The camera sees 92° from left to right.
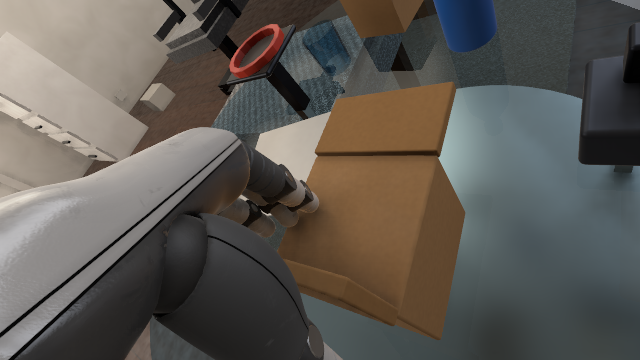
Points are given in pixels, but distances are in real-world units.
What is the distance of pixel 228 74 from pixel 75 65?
8.311ft

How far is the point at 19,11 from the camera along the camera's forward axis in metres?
3.35

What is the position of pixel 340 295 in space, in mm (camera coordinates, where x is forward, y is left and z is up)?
(155, -10, -58)

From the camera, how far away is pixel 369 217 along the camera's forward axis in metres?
0.26

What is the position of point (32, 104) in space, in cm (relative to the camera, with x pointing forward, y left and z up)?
(269.0, 248.3, 65.2)

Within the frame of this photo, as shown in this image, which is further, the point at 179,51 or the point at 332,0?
the point at 332,0

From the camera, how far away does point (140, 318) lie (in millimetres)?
81

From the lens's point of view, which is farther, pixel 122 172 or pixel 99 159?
pixel 99 159

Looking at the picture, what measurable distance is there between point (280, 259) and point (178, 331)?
0.04 meters

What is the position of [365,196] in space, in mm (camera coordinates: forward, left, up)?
(271, -40, -14)

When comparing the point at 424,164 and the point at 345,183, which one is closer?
the point at 424,164

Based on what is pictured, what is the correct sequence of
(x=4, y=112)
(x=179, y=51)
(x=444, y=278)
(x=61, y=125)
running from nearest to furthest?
(x=444, y=278) < (x=179, y=51) < (x=61, y=125) < (x=4, y=112)

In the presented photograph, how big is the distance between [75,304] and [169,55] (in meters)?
2.62

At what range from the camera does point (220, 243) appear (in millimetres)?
100

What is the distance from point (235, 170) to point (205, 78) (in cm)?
345.6

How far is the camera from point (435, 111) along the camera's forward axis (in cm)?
27.0

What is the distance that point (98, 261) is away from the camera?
0.239 feet

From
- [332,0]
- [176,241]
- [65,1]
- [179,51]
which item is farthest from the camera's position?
[65,1]

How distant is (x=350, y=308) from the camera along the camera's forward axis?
18.9cm

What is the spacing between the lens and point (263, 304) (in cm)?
10.4

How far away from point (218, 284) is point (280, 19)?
127.56 inches

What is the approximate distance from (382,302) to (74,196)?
0.16 metres

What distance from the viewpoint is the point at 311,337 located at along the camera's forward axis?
0.13 meters
